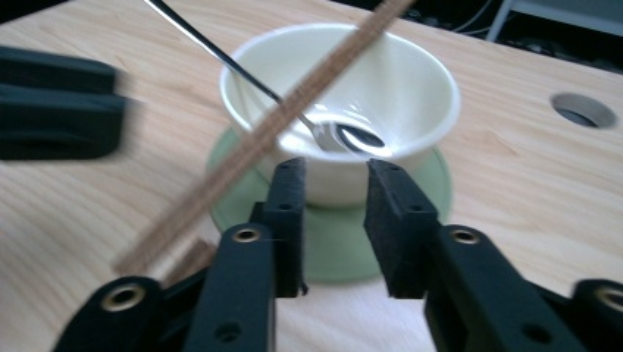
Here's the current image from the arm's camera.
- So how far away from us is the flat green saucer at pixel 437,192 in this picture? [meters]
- It's 0.202 m away.
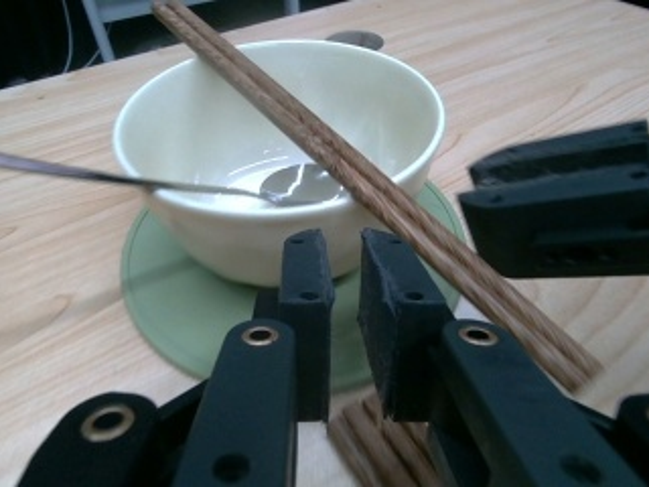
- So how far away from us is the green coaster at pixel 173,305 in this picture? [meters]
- It's 0.199 m away.
